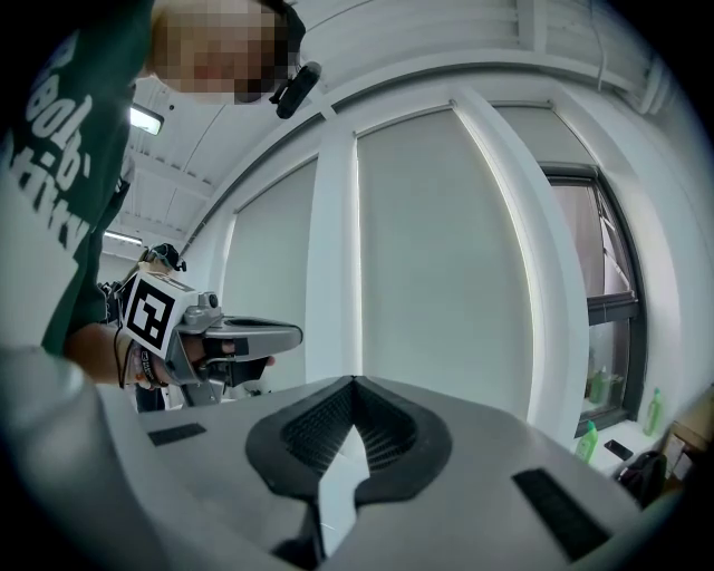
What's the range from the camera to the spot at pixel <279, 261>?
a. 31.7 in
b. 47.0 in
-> b
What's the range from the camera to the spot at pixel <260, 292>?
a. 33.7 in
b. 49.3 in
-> b
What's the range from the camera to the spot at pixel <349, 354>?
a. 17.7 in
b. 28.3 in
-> b
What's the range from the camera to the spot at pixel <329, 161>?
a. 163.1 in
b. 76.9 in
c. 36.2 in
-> c
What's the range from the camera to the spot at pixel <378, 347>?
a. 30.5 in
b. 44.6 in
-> a
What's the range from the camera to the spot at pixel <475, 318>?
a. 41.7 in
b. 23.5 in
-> b
